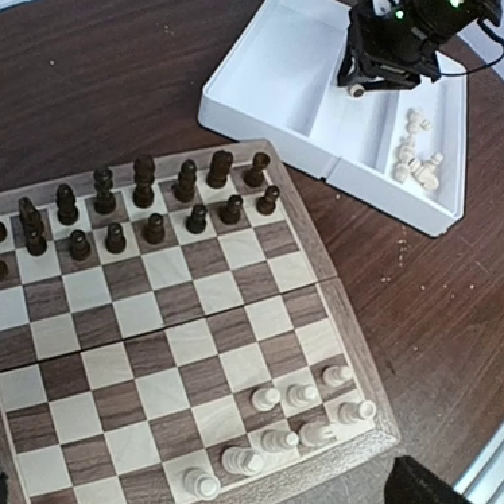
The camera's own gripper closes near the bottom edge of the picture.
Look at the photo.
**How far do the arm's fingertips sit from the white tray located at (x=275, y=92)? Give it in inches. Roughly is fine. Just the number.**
17

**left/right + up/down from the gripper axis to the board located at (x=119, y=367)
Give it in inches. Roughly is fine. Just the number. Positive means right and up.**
[-2, -4]

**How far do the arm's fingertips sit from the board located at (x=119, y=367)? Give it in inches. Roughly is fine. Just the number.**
8

